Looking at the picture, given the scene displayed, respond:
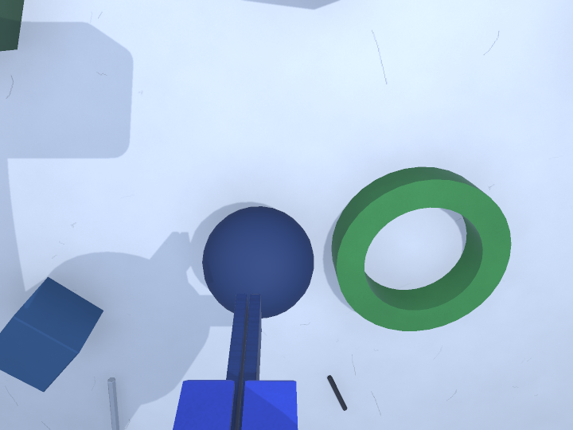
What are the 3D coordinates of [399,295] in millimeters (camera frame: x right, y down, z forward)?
(80, 58, 296)

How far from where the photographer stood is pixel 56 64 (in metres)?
0.23

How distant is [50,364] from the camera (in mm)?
264

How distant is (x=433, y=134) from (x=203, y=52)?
145mm

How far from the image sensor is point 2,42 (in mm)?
213

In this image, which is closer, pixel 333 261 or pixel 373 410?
pixel 333 261

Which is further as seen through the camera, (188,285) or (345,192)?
(188,285)

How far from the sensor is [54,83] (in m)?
0.24

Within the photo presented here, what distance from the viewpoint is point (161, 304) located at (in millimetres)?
301

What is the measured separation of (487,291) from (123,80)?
263 mm

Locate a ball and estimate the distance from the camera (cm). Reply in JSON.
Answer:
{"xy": [259, 259], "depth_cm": 21.8}

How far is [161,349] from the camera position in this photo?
319 mm

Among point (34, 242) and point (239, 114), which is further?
point (34, 242)

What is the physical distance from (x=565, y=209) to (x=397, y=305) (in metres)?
0.13

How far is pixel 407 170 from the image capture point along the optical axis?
0.26 meters

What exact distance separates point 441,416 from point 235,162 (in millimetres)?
285

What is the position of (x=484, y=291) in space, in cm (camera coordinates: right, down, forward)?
(13.2, 5.1, 27.8)

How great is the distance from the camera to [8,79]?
0.23m

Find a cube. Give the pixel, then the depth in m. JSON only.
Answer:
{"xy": [46, 334], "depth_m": 0.255}
